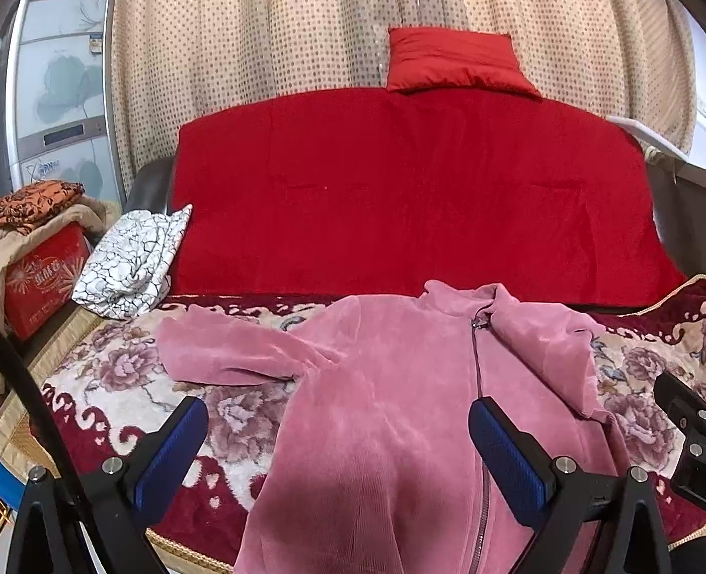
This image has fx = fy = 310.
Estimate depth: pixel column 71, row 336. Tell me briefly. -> Around 47.2 cm.
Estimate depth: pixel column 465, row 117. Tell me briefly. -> Around 60.2 cm.
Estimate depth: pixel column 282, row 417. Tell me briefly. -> Around 31.0 cm.
